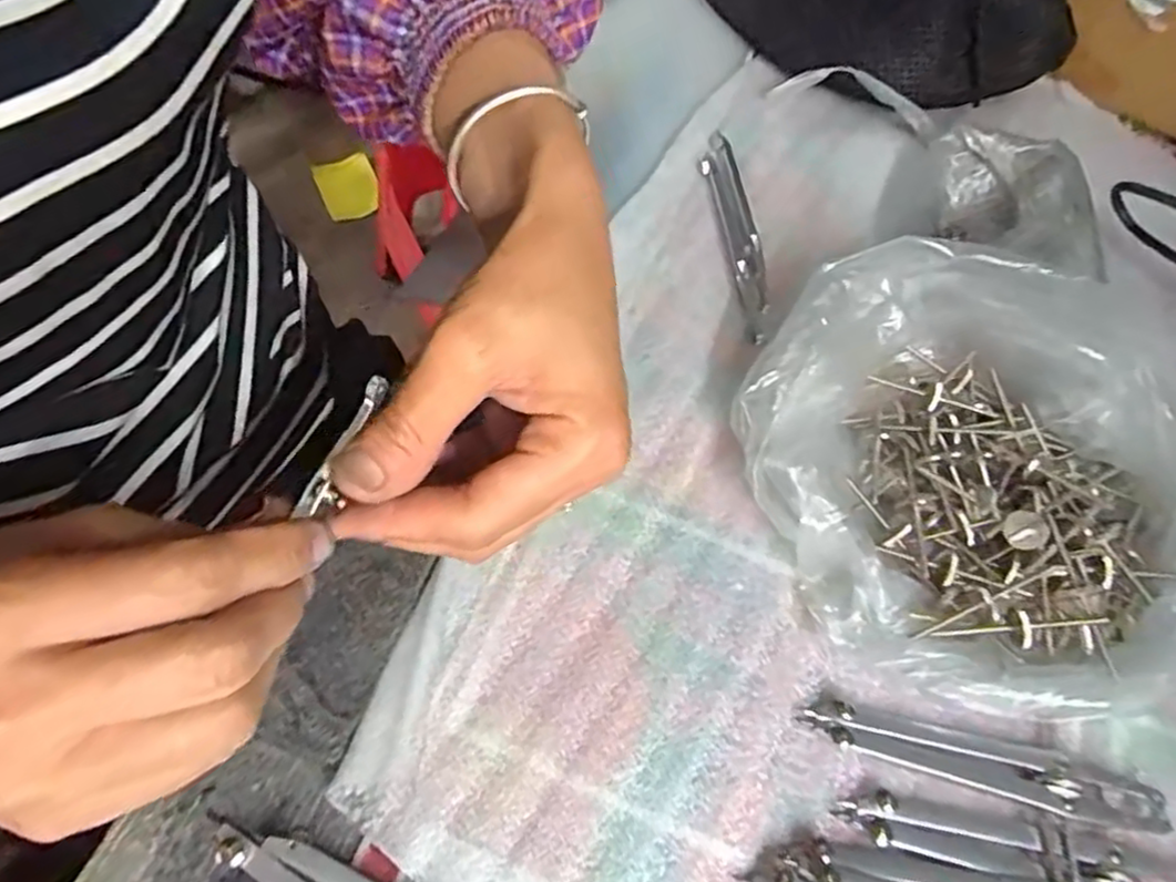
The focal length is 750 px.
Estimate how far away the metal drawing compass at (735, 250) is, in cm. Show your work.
Opposite edges: (709, 138), (764, 336)
Physical span ≈ 10.5 cm
Span in the image = √((764 − 709)² + (336 − 138)²) = 205 px
Depth = focal length × physical span / span in the image = 750 × 10.5 / 205 = 38.4 cm
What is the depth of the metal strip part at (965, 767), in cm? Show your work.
Opposite edges: (806, 705), (1169, 819)
Physical span ≈ 13.4 cm
Span in the image = √((1169 − 806)² + (819 − 705)²) = 380 px
Depth = focal length × physical span / span in the image = 750 × 13.4 / 380 = 26.4 cm
